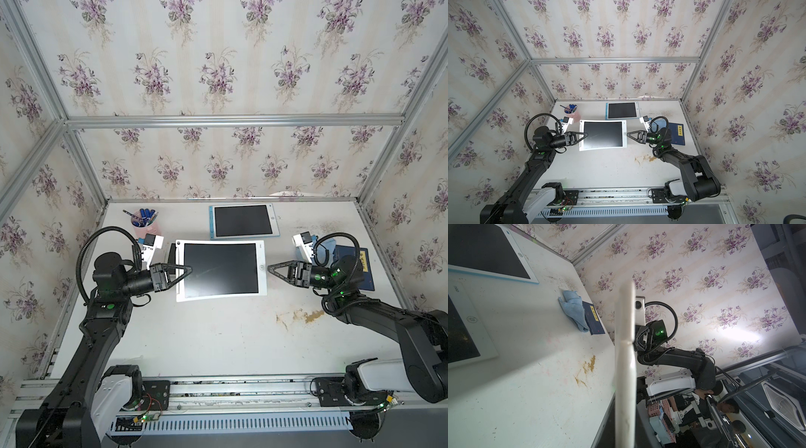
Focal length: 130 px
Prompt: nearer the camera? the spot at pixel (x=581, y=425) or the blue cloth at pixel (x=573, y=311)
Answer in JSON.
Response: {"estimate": "spot at pixel (x=581, y=425)"}

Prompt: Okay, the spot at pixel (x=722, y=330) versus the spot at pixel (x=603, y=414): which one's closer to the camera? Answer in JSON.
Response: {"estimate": "spot at pixel (x=603, y=414)"}

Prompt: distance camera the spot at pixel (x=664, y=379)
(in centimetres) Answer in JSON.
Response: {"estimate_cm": 52.6}

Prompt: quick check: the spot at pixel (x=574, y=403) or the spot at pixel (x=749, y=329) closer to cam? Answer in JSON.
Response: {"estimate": "spot at pixel (x=574, y=403)"}

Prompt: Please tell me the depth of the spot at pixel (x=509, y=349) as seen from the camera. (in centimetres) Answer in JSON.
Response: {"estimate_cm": 27.9}

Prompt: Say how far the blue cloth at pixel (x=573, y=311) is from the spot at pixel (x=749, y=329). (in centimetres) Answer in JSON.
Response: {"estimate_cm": 95.8}

